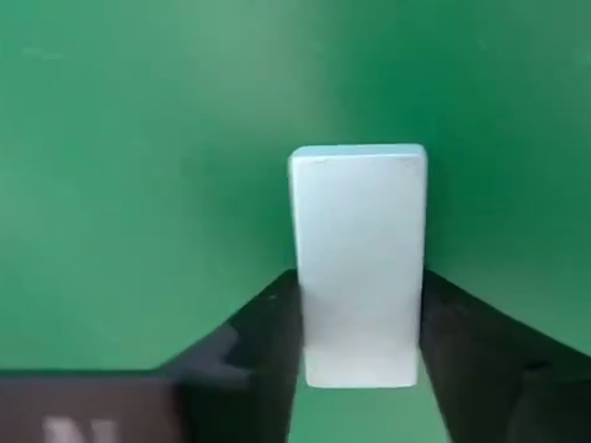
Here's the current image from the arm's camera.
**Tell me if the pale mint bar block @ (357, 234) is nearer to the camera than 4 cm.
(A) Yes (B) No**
B

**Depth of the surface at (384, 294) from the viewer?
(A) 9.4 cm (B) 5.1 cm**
A

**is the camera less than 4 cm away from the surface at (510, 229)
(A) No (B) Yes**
A

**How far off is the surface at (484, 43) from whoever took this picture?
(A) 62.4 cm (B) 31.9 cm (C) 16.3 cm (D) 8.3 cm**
D

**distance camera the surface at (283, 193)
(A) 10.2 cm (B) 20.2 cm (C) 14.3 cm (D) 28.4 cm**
A

